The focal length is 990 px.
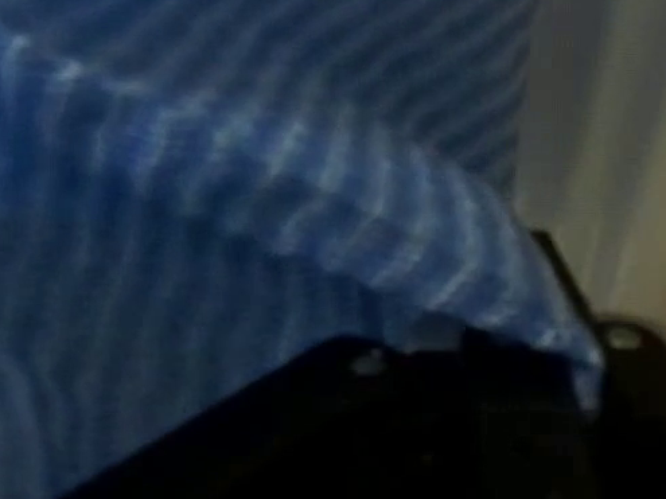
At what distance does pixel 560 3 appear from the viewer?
0.207 meters

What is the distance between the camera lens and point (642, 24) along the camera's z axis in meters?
0.208

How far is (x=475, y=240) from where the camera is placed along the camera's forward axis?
0.449ft

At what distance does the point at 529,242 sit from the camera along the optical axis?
0.142 m

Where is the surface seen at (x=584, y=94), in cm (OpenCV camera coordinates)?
(5.5, -3.4, 21.5)

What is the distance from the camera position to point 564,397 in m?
0.114

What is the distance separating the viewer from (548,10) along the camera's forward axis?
20.7cm

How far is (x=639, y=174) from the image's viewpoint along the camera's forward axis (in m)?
0.219

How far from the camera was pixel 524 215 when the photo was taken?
225mm

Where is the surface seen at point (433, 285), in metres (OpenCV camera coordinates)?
(0.014, 0.005, 0.137)

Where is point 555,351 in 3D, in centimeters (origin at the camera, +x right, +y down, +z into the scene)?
(2.8, 1.3, 12.6)

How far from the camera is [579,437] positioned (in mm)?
100
